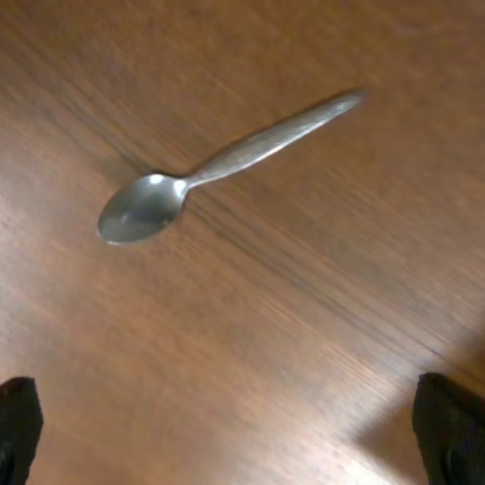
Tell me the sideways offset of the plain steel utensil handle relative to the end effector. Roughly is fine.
Around 1cm right.
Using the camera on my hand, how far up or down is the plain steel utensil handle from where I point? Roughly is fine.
A correction of 2cm up.
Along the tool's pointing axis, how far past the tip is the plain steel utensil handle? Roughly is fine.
It's 13cm.
